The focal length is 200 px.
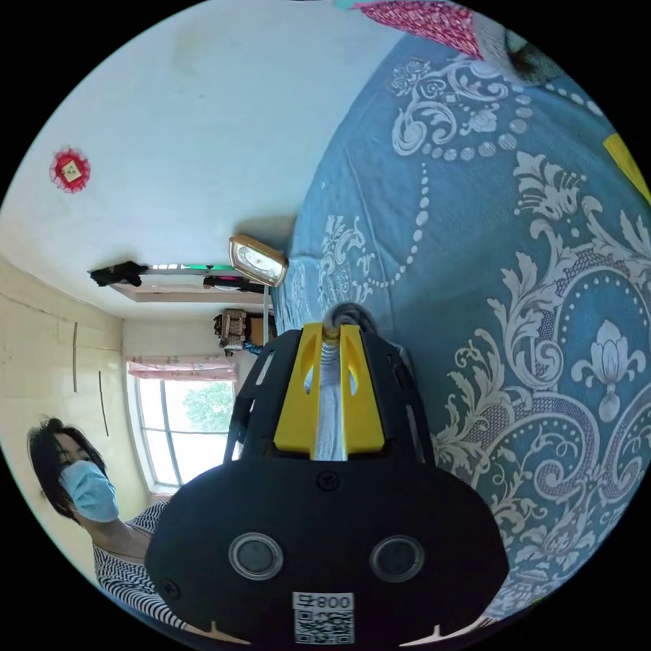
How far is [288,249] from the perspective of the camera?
114.7 centimetres

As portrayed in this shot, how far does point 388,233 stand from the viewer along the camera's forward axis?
30.4cm

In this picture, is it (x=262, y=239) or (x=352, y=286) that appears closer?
(x=352, y=286)

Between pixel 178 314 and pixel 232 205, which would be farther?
pixel 178 314

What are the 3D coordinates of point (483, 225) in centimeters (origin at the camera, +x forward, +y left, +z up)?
(14.5, -16.0, 10.3)

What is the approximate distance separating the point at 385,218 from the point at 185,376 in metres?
4.160

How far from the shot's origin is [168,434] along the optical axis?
3017mm

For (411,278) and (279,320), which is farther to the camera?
(279,320)

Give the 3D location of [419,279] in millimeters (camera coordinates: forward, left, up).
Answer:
(240, -125, 62)

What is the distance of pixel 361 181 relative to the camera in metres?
0.371

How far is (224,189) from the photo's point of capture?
0.703 m

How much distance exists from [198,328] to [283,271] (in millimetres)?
3060

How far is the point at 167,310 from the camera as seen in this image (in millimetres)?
2661

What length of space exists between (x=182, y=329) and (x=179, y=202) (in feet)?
10.835

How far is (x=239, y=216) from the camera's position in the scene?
923 mm

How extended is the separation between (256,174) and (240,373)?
359.7 centimetres

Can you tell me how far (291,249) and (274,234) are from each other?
18.6 cm

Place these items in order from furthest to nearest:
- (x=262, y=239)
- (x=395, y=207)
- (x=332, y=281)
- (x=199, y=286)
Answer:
(x=199, y=286) → (x=262, y=239) → (x=332, y=281) → (x=395, y=207)

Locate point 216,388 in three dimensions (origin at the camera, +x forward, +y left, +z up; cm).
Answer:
(352.5, 222.9, -125.9)

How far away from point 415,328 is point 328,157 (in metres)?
0.650

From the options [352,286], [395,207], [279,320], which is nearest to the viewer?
[395,207]

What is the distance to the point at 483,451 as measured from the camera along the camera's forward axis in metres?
0.133

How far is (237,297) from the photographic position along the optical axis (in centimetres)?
261.5
